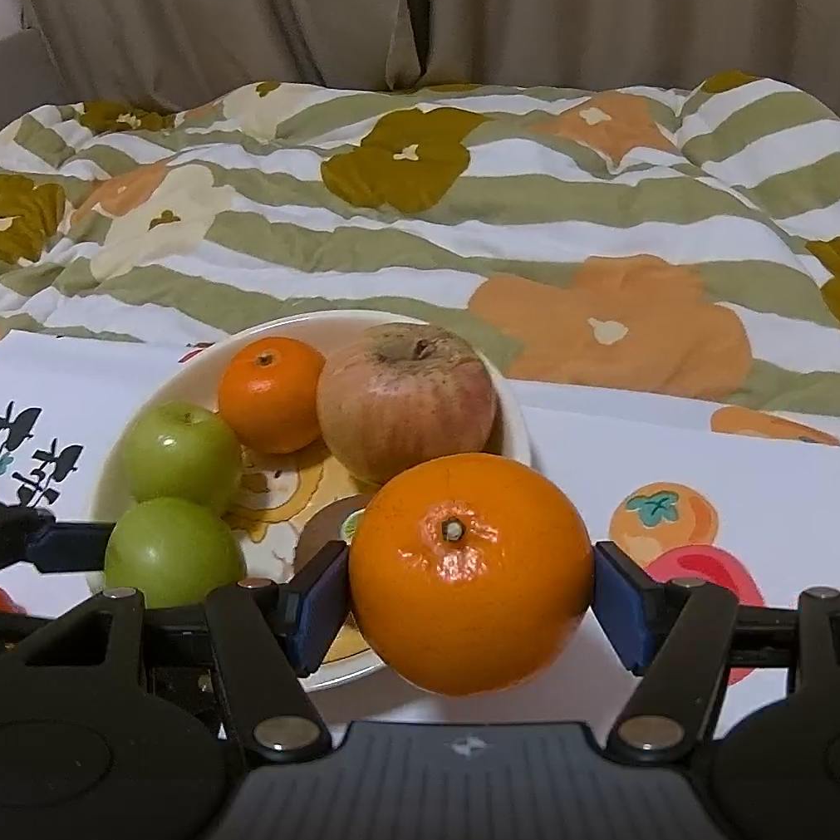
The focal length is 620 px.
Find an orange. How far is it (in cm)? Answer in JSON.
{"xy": [468, 571], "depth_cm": 11.5}
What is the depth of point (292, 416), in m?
0.268
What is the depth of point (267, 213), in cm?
83.1
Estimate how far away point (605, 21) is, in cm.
102.1
